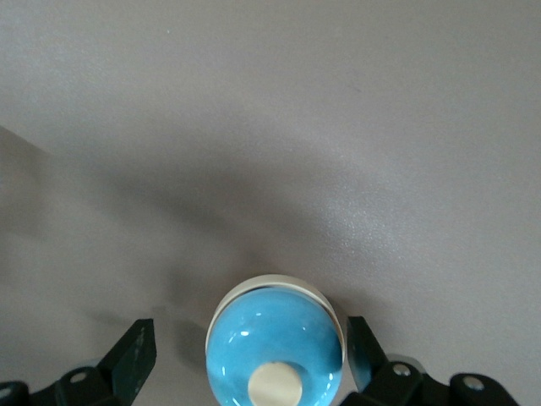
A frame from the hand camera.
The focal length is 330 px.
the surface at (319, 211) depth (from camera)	15.6 cm
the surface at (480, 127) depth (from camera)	15.4 cm
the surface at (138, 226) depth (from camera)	15.7 cm
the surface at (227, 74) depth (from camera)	15.4 cm
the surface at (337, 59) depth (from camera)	15.3 cm
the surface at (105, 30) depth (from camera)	15.3 cm
